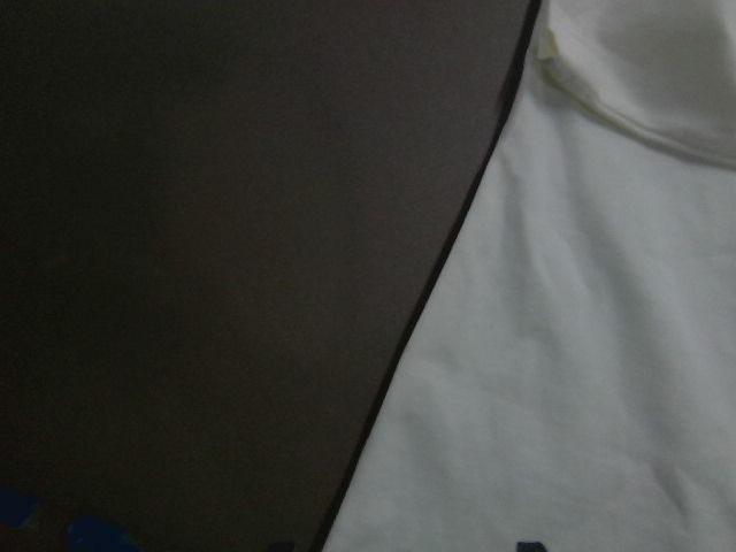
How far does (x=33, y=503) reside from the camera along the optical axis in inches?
6.42

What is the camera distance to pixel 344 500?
177mm

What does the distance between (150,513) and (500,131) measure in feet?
0.593

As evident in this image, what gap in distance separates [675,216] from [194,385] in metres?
0.191

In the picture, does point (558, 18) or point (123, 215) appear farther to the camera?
point (558, 18)

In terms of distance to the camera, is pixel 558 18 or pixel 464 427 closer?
pixel 464 427

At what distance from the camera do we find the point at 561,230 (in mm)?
202

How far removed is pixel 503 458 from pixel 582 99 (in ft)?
0.463

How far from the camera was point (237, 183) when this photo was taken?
0.187 m

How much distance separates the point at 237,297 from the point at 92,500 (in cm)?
7.8

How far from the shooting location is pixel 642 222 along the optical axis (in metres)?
0.208

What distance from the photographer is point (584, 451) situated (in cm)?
19.1

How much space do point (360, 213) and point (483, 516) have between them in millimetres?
113

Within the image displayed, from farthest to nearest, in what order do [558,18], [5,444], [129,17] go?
[558,18], [129,17], [5,444]

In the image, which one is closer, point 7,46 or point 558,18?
point 7,46

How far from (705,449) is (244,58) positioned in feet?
0.723

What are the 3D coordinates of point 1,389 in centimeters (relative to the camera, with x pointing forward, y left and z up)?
(16.8, 11.6, -3.5)

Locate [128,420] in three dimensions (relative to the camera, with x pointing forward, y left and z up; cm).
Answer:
(17.2, 7.7, -4.5)

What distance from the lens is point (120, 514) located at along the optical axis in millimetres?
168

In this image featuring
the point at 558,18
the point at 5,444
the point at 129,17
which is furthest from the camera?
the point at 558,18

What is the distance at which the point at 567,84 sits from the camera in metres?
0.211

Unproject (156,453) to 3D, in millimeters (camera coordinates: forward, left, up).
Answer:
(172, 68, -56)

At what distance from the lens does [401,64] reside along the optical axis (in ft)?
0.662
